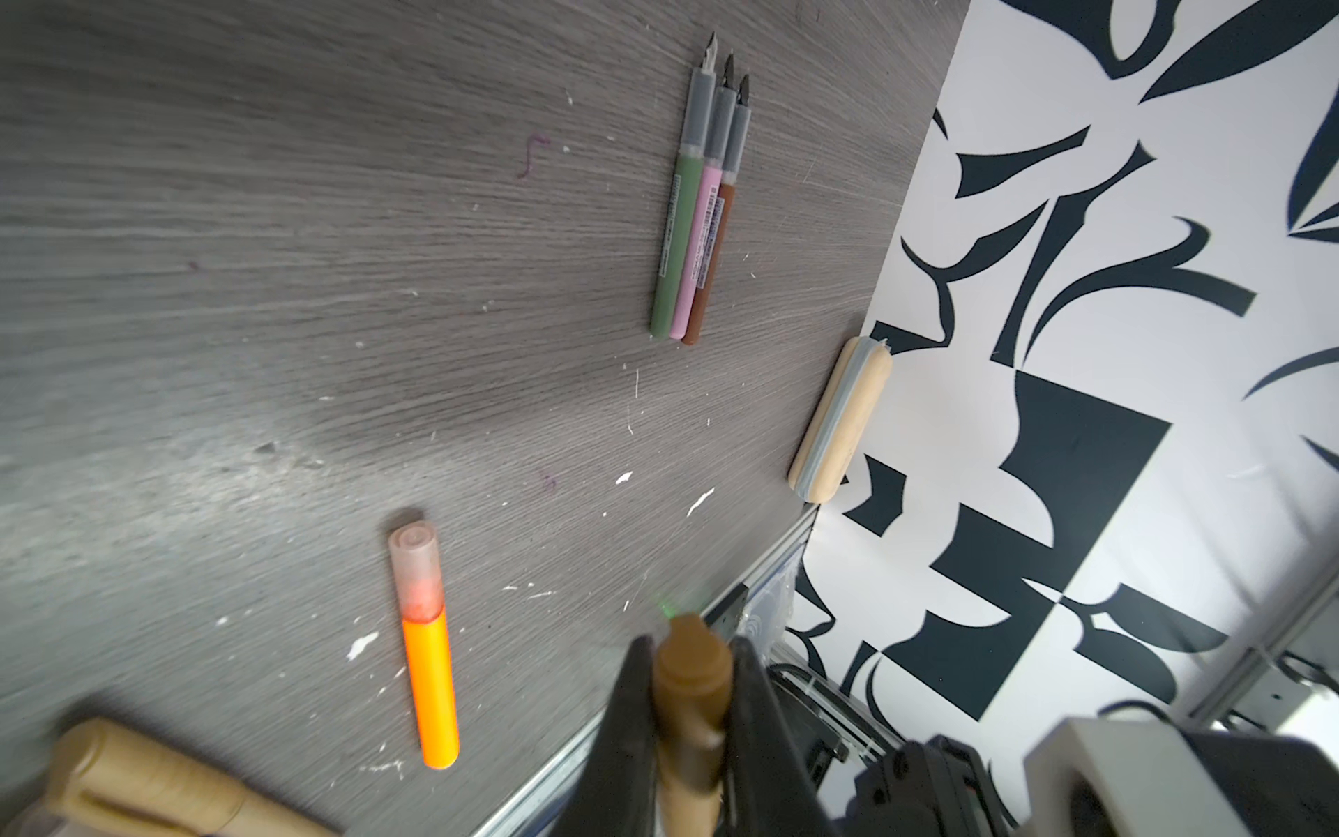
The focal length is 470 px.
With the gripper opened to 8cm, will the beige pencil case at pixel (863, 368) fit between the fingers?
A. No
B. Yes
B. Yes
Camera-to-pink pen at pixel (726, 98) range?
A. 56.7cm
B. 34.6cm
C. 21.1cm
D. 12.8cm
C. 21.1cm
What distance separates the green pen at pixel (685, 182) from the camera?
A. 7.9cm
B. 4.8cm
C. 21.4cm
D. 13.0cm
C. 21.4cm
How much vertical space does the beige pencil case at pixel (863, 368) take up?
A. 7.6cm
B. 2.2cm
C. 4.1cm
C. 4.1cm
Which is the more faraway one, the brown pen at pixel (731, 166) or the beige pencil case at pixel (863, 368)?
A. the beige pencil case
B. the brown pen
A. the beige pencil case
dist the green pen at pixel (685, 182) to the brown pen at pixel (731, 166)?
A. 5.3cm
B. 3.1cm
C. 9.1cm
B. 3.1cm
